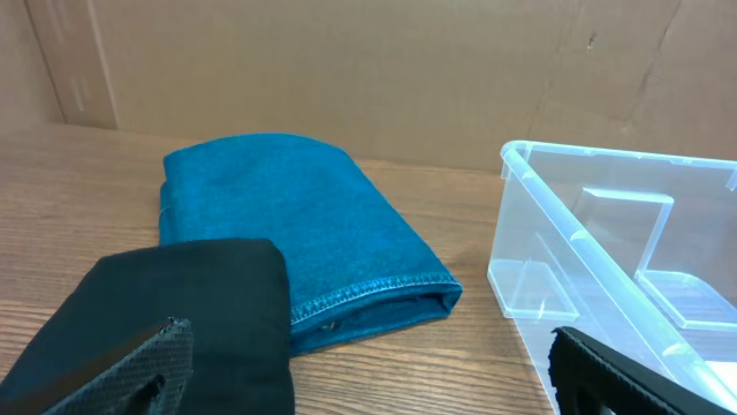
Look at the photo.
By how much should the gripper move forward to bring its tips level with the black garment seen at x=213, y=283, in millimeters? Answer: around 115 mm
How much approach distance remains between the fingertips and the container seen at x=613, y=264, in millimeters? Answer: around 90 mm
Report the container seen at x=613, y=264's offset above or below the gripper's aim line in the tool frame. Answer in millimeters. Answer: down: 39 mm
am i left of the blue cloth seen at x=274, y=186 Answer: no
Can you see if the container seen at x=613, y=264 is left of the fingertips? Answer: no
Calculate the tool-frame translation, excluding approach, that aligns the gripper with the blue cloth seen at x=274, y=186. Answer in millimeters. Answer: left: 98 mm and down: 77 mm
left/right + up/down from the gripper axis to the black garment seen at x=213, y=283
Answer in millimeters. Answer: left: 96 mm and down: 70 mm
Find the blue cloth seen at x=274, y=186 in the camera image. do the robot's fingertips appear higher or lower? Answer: lower
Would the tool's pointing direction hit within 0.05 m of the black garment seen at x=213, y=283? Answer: no
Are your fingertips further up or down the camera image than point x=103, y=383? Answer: up
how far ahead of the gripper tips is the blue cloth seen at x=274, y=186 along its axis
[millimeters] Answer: around 285 mm
